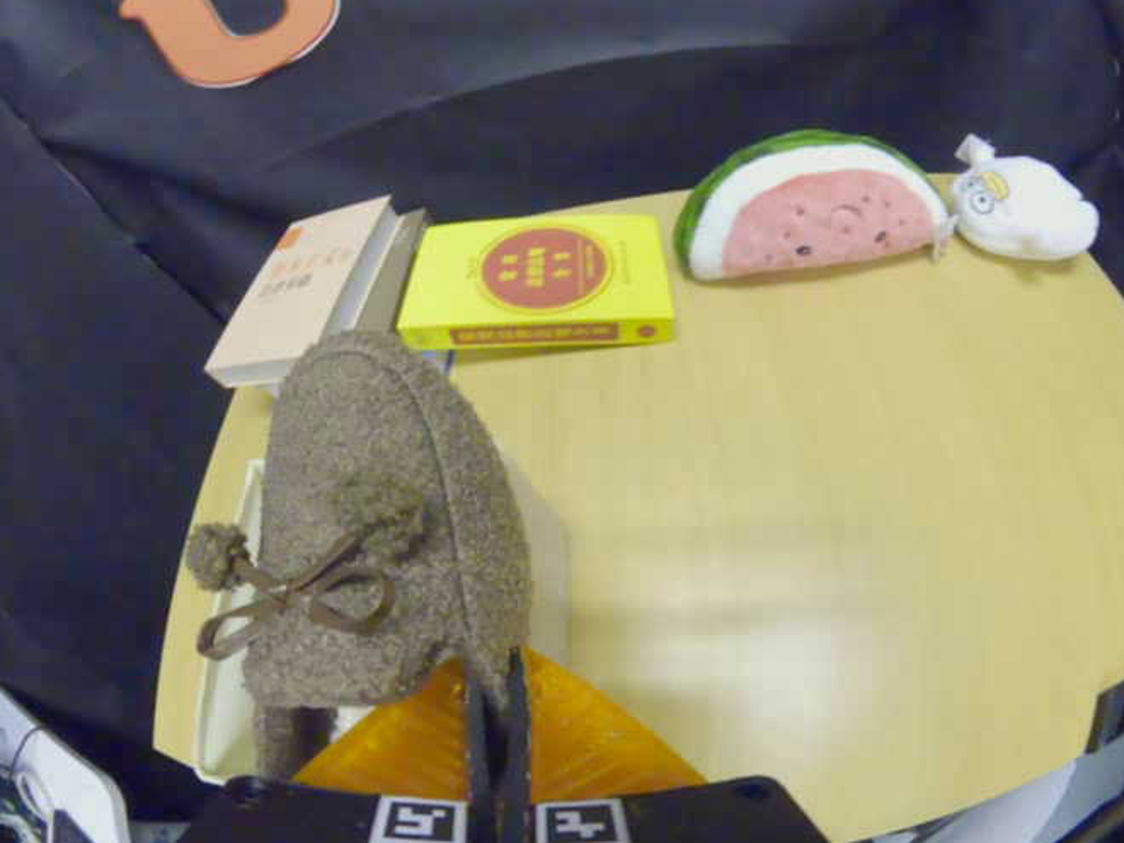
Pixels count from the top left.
[request] Would 'it's to the right of the yellow book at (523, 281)' be a correct hint for locating the watermelon plush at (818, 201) in this photo?
[reply] yes
[request] Measuring x from the photo's centre, increasing to the right, is the watermelon plush's horizontal error negative or positive?
[reply] positive
